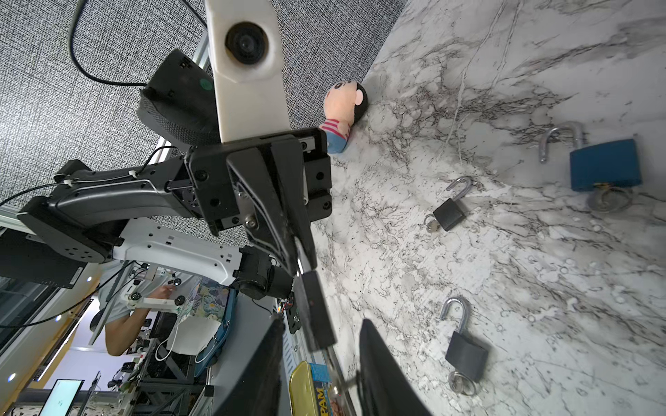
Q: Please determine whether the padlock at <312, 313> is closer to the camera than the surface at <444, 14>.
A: Yes
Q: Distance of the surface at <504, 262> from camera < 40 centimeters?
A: Yes
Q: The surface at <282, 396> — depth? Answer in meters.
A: 0.431
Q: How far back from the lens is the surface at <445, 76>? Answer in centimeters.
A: 40.0
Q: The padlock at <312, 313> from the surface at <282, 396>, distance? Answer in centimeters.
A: 45.6
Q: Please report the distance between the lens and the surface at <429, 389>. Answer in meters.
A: 0.244
